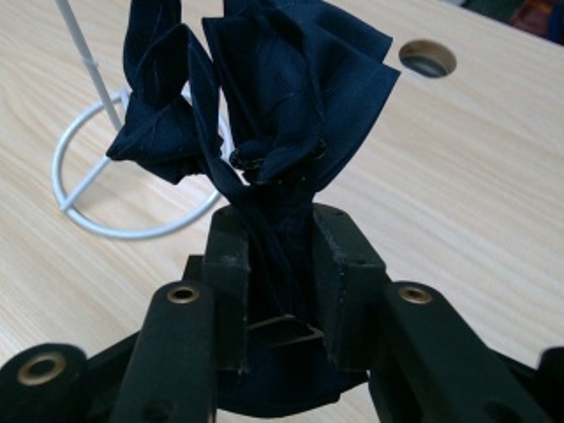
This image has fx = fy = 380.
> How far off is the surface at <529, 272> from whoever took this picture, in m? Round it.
The camera is 0.26 metres from the surface at <529, 272>.
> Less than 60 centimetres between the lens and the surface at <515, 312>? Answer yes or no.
Yes.
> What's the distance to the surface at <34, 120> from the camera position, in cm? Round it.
I'd estimate 29 centimetres.
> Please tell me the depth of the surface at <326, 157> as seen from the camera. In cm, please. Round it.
Approximately 9 centimetres.
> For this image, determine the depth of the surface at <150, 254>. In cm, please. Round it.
The depth is 25 centimetres.
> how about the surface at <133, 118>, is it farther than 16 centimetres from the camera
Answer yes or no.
No.
